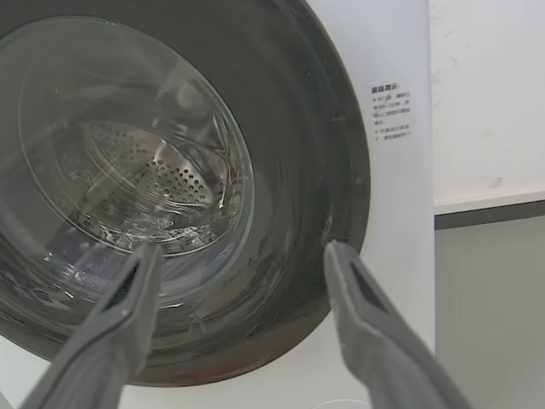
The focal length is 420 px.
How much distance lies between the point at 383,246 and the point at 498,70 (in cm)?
69.0

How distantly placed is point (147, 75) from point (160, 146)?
77 millimetres

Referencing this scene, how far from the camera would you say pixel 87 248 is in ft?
1.66

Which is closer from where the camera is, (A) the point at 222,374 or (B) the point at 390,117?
(B) the point at 390,117

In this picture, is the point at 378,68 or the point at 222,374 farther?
the point at 222,374

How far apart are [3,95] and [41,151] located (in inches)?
2.78

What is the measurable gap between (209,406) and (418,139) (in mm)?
448

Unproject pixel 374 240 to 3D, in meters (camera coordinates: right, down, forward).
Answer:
(0.100, 0.036, 0.423)

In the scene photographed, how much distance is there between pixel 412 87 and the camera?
14.14 inches

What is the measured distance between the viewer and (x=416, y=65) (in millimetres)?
352

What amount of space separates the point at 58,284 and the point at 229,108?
31.4 centimetres

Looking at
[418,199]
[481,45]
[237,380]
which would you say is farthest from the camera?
[481,45]

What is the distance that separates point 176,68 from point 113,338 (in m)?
0.34

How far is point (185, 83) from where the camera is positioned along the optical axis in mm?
391

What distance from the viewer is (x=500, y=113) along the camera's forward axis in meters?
0.96

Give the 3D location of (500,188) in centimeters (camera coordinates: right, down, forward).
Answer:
(53.9, -3.8, 104.5)

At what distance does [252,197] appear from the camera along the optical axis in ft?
1.32

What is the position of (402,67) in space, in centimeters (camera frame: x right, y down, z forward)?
(10.3, -11.0, 35.4)

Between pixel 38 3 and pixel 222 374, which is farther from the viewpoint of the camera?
pixel 222 374

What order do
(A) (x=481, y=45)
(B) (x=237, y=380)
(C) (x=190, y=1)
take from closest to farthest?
(C) (x=190, y=1)
(B) (x=237, y=380)
(A) (x=481, y=45)

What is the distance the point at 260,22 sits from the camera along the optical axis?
1.020 ft

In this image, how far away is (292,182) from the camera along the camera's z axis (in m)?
0.37

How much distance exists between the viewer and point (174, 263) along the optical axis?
487mm
